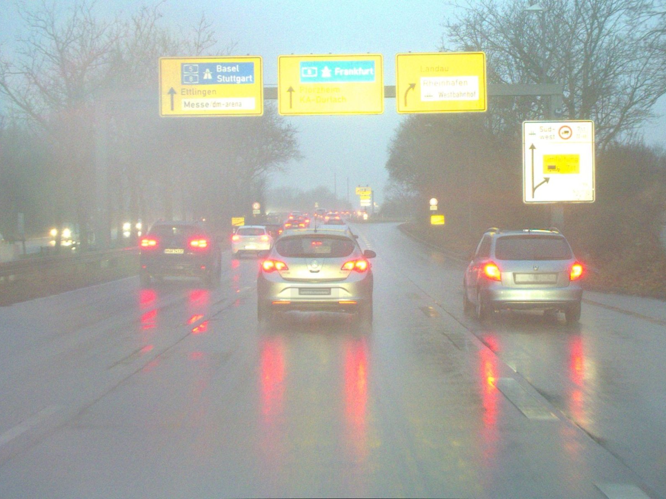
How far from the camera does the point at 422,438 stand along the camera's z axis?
1870 inches

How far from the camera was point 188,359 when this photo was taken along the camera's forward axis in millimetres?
47533

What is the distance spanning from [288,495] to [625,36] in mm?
18695

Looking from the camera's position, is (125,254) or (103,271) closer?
(103,271)

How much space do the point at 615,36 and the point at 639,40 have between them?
2.59 feet

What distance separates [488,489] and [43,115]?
62.6ft

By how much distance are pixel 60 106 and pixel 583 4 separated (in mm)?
17509

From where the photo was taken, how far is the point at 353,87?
47.3m

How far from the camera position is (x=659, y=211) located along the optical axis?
46950 millimetres

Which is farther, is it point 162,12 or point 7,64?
point 7,64

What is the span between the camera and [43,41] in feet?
153

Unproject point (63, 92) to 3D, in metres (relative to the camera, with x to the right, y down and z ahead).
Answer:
(-8.82, -5.12, 46.78)

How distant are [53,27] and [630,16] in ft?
61.8

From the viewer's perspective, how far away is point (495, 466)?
155 ft

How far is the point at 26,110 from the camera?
4651 centimetres

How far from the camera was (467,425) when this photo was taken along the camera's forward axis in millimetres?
47538

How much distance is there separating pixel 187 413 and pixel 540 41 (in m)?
16.9

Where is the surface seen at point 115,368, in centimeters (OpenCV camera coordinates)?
(-719, 392, 4722)

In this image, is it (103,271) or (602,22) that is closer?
(103,271)

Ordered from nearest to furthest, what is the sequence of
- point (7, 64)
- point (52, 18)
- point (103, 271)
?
1. point (103, 271)
2. point (52, 18)
3. point (7, 64)

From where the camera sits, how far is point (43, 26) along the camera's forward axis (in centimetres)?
4652

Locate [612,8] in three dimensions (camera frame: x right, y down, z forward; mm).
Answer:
(9186, -7852, 46772)

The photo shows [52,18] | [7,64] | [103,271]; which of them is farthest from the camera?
[7,64]
